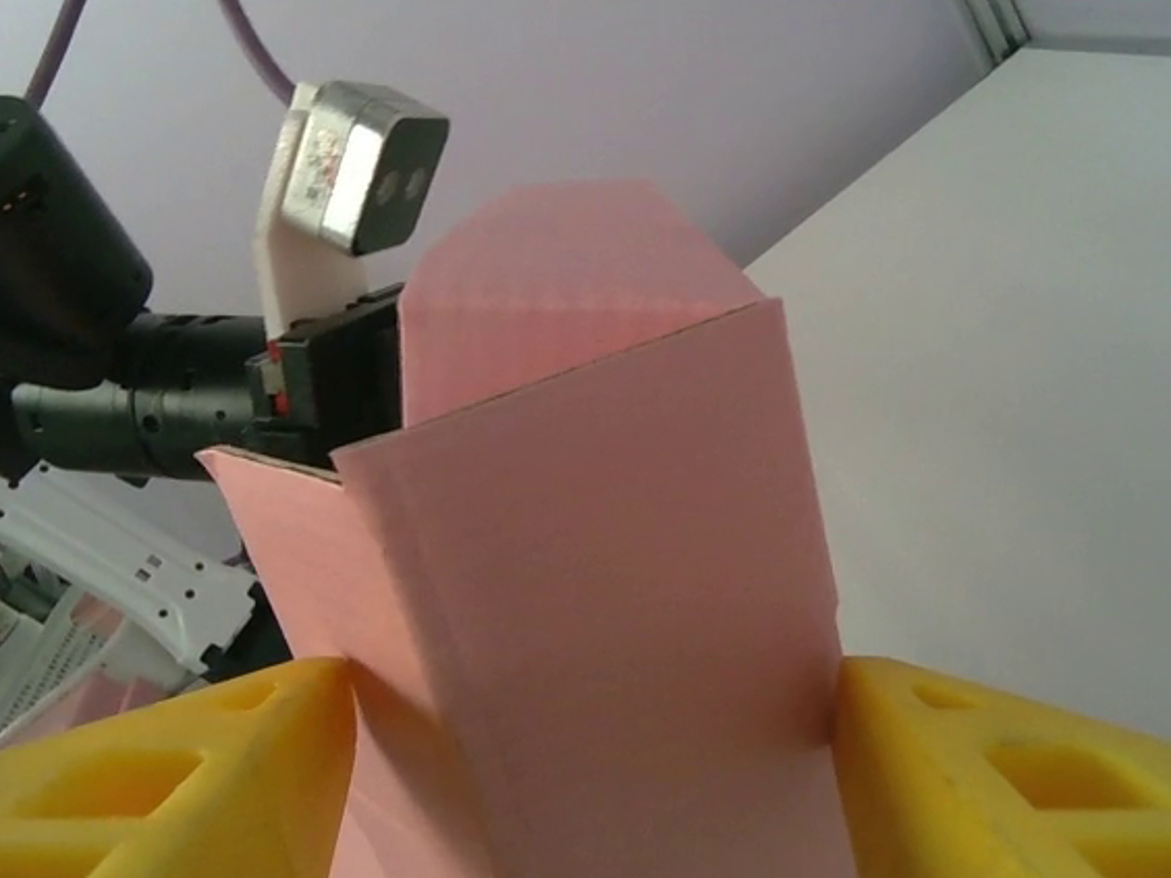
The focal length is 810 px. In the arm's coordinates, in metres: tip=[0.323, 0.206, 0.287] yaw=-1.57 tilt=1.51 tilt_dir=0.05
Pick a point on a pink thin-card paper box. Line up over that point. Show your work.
Pink thin-card paper box: at (572, 575)
Going straight down, the gripper lands at: (600, 690)
Gap right in the picture ≈ 0.010 m, after correcting for the viewing angle (in raw pixels, the point is left of the landing spot)
Gap up in the picture ≈ -0.002 m
Picture right, in the arm's axes = (cos(yaw), sin(yaw)) = (cos(-1.57), sin(-1.57)) = (0.001, -1.000)
Picture up, in the arm's axes = (-sin(yaw), cos(yaw)) = (1.000, 0.001)
Move = gap right · picture right + gap up · picture up = 0.010 · (0.001, -1.000) + (-0.002) · (1.000, 0.001) = (-0.002, -0.010) m
New position = tip + move = (0.323, 0.206) + (-0.002, -0.010) = (0.321, 0.196) m
Distance to move = √((-0.002)² + (-0.010)²) = 0.010 m
Lined up before the move (within 0.02 m)? 0.010 < 0.02, so yes
